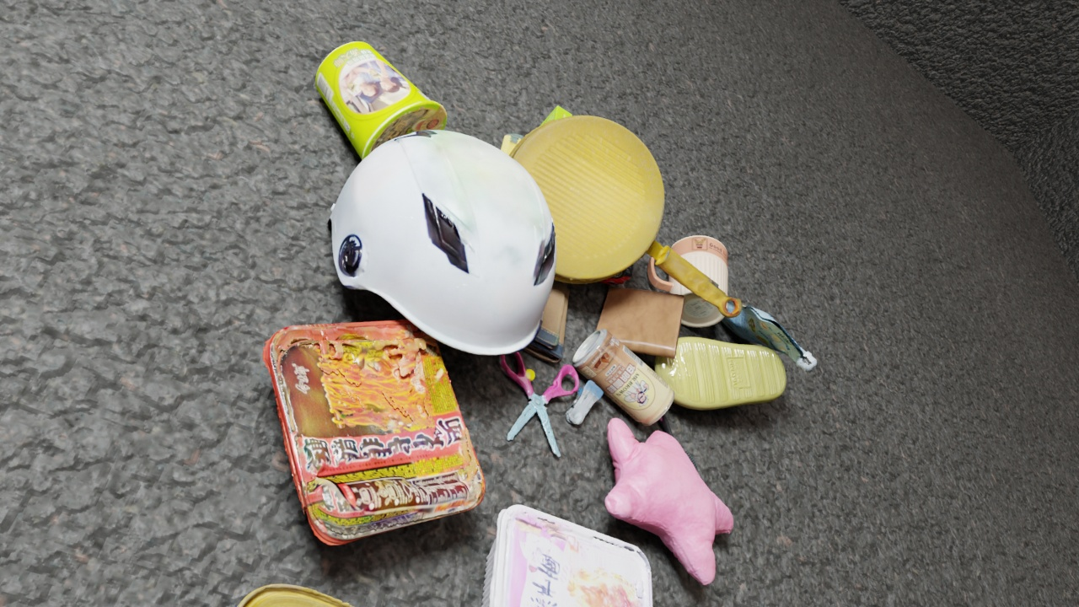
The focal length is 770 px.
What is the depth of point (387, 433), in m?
0.620
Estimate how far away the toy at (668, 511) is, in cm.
84.5
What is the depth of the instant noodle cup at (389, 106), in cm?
86.7
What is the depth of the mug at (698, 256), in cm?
108.4
